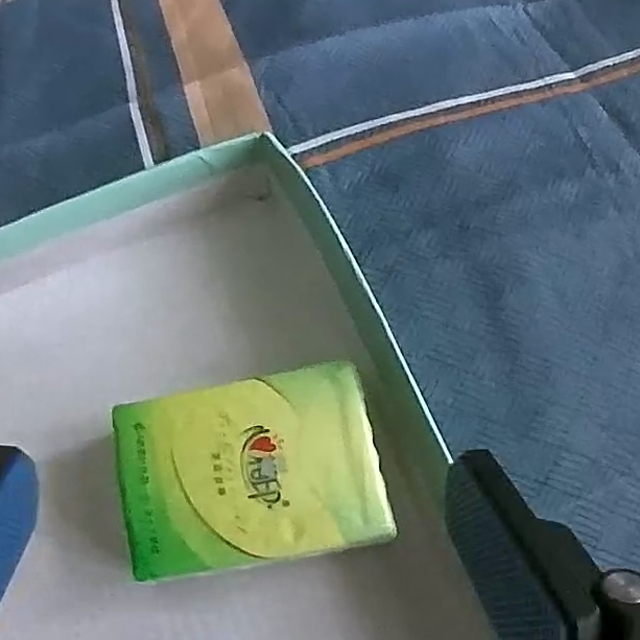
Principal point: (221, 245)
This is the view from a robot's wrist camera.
What would the coordinates of the green tissue pack be in the camera's reference frame (x right, y down, z forward), in millimeters? Answer: (5, 45, 149)
